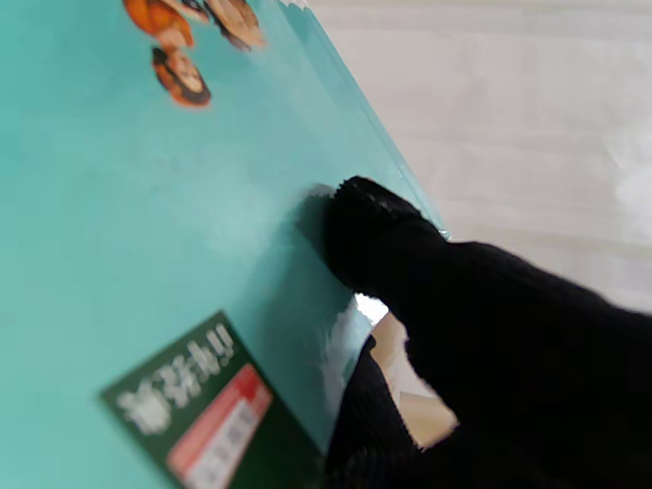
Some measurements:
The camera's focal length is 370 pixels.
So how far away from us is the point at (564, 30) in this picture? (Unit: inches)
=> ~21.7 inches
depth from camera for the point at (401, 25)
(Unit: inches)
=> ~22.9 inches
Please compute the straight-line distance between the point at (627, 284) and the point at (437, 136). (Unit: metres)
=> ~0.331 metres
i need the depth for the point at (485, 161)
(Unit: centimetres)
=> ~53.0 centimetres
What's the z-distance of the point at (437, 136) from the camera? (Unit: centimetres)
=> ~53.3 centimetres
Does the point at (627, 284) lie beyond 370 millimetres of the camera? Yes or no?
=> Yes
